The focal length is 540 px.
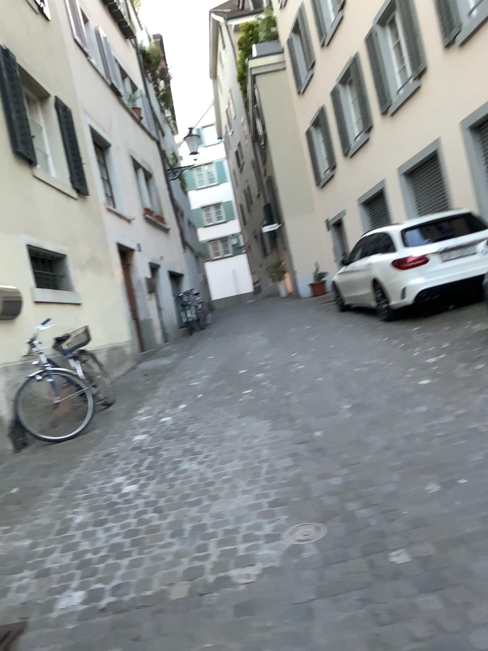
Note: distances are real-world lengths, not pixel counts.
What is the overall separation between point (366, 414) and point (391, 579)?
6.35ft

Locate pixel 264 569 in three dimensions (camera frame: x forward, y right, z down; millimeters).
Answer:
(2213, 88, 1024)

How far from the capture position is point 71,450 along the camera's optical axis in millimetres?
4492

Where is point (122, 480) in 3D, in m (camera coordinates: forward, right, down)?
(3.55, -0.79, 1.06)

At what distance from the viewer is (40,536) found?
2.99 meters

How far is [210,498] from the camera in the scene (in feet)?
9.83

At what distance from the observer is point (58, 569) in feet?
8.48

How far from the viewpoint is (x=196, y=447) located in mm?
3938

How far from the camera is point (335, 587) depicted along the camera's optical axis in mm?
2012

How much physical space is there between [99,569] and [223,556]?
0.60m

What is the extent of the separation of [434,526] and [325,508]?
1.76ft

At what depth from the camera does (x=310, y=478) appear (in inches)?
118

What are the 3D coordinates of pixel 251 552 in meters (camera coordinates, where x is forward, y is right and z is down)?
(2.36, 0.04, 1.02)

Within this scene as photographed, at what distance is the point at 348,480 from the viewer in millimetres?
2865

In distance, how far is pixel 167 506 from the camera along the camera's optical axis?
301cm
